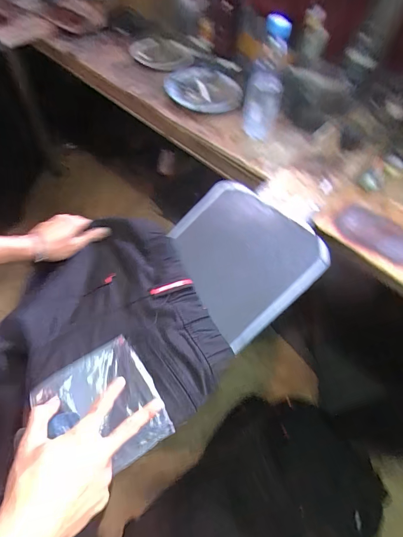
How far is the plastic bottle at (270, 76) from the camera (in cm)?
70.8
